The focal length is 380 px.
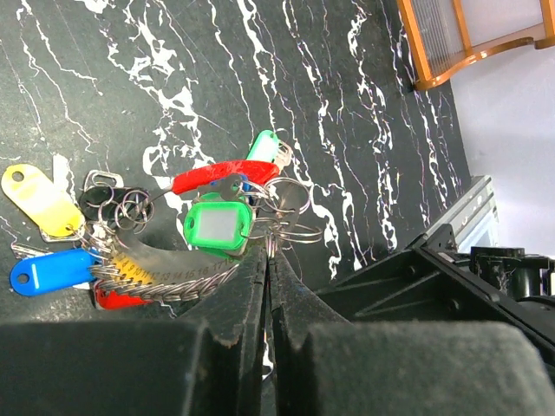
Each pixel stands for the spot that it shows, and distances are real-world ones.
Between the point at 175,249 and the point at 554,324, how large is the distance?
0.227 metres

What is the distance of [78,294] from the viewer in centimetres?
22.8

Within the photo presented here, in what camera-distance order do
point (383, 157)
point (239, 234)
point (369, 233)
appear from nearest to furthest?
point (239, 234) < point (369, 233) < point (383, 157)

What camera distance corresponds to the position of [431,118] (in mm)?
560

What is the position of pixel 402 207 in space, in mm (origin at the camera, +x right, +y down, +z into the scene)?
(164, -1, 491)

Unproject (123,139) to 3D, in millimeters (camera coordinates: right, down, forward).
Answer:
(-104, -47, 252)

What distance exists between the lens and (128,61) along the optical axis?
10.11 inches

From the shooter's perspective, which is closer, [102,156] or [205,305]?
[205,305]

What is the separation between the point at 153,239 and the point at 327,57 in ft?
0.881

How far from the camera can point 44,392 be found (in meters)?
0.029

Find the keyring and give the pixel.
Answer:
(172, 279)

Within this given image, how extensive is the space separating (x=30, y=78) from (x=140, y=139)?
72mm

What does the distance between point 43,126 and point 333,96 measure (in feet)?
0.925

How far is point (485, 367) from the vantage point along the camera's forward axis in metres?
0.031

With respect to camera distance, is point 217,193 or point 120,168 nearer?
point 217,193

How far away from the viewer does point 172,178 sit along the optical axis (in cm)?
27.4

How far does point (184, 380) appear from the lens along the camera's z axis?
3.1 cm

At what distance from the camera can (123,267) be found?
19.7 cm
